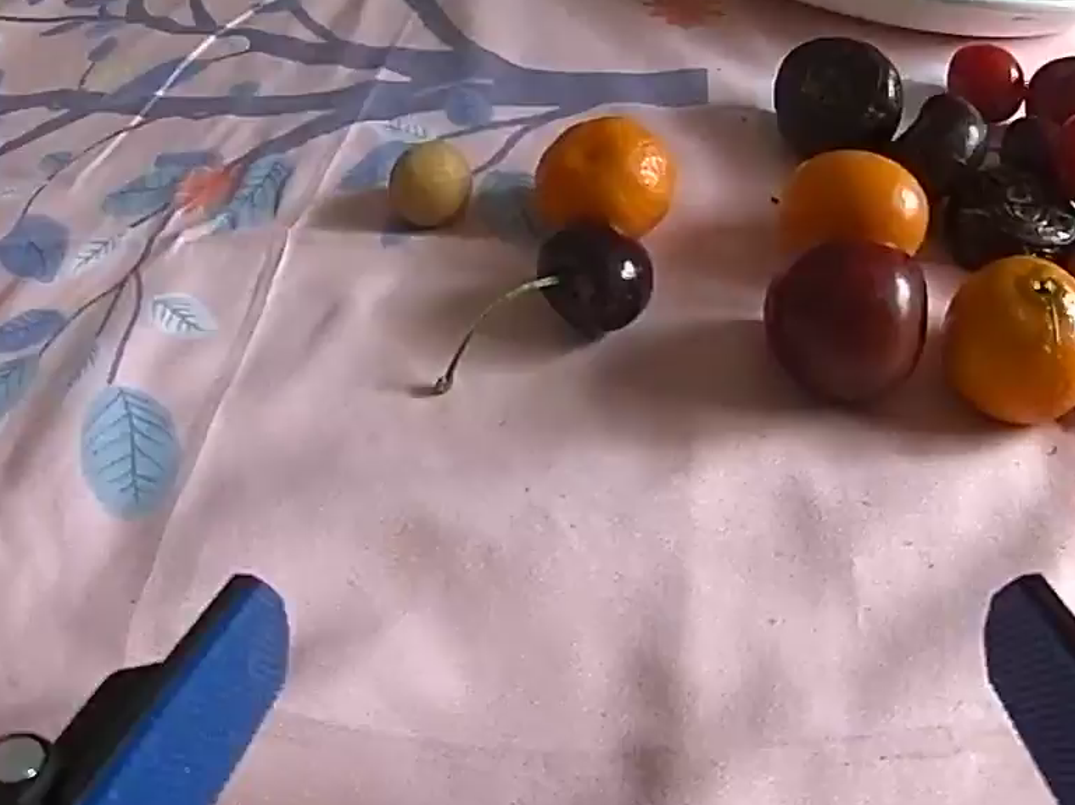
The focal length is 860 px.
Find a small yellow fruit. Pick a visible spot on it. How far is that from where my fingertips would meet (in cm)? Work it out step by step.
Where the fingertips would meet: pixel (630, 558), depth ≈ 13.1 cm
Small yellow fruit: pixel (425, 176), depth ≈ 23.6 cm
Ahead = object depth − fingertip depth = 23.6 − 13.1 = 10.5 cm
Right of the fingertips ≈ -5.8 cm
Down from the fingertips ≈ -7.9 cm
Total distance = √(ahead² + right² + down²) = √(10.5² + (-5.8)² + (-7.9)²) = 14.4 cm
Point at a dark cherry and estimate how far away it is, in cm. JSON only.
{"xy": [838, 94], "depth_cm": 26.1}
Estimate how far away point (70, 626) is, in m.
0.154
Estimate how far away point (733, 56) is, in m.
0.316
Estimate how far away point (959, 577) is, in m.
0.170
